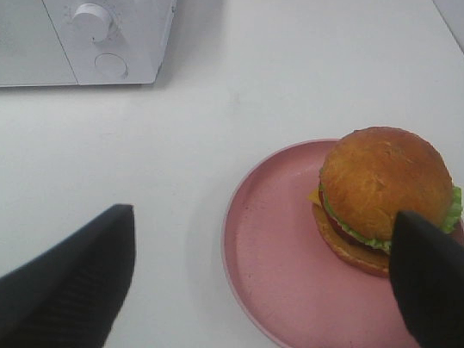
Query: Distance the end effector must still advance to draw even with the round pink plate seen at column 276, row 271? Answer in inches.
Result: 7.7 in ahead.
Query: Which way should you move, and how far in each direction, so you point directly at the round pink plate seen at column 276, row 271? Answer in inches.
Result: 0.4 in right and 6.9 in down, then it's aligned.
